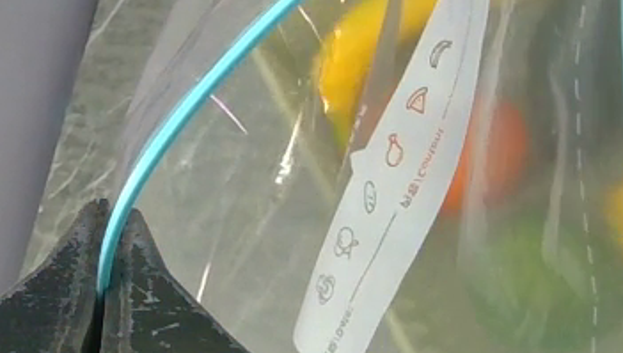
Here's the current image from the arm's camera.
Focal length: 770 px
Depth-wise, the surface at (43,336) or the surface at (107,160): which comes first?
=> The surface at (43,336)
How much distance separates the camera from the surface at (9,78)?
=> 54.1 cm
Tell me if the surface at (11,203) is nearer to the camera than 100 cm. (Y/N)
=> Y
